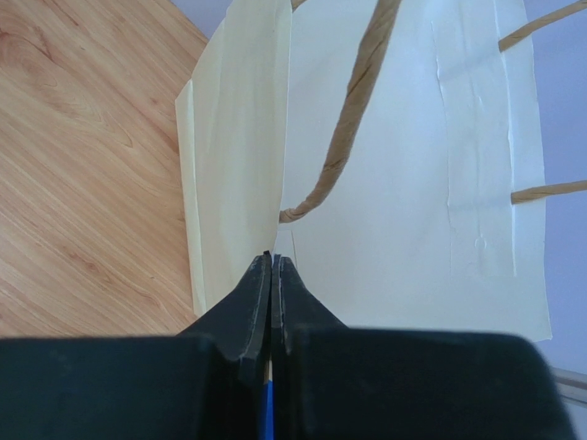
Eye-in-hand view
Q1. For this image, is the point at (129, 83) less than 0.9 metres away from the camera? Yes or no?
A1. yes

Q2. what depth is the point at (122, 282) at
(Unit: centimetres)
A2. The depth is 37.2 centimetres.

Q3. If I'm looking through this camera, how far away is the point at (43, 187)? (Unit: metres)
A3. Maybe 0.351 metres.

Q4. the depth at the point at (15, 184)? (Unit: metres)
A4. Depth: 0.341 metres.

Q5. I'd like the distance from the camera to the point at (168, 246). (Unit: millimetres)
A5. Around 394 millimetres.

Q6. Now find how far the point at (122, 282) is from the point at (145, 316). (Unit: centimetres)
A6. Just about 4.0 centimetres.

